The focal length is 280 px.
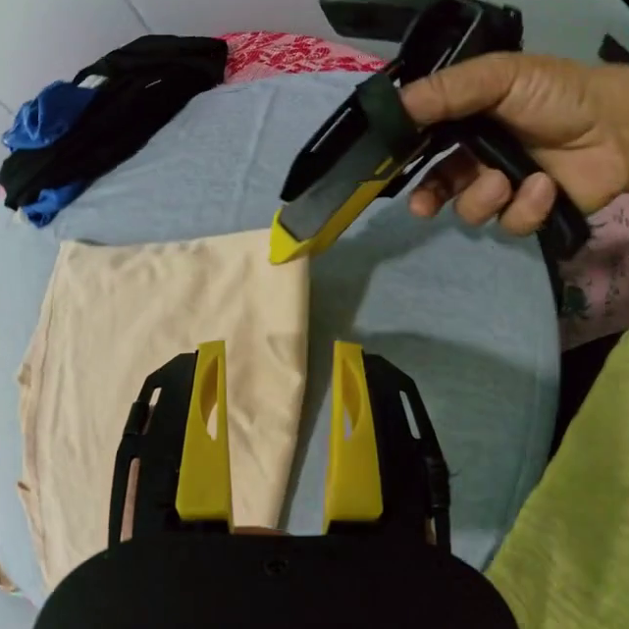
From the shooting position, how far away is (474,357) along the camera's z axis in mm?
223

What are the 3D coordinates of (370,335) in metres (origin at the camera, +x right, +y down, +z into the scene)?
(0.049, 0.017, 0.239)

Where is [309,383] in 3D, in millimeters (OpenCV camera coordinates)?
(-4, 59, 235)

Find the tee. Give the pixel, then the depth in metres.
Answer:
(136, 306), 0.280 metres

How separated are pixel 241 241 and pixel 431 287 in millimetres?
191

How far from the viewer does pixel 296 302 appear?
0.248 metres

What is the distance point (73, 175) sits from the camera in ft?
1.196

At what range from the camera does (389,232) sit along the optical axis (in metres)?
0.263

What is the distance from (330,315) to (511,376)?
176mm

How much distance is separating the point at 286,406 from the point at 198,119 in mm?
439

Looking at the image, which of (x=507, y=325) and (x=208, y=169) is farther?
(x=208, y=169)

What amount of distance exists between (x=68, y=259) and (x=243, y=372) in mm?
364

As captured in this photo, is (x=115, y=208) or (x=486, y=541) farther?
(x=115, y=208)

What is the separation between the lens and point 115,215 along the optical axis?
0.328 metres

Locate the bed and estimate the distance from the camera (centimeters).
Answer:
(442, 330), 23.3 centimeters

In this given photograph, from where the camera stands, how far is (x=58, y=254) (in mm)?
335

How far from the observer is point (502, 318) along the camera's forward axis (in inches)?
9.01

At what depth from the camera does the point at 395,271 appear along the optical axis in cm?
25.2

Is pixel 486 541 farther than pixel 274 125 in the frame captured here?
No
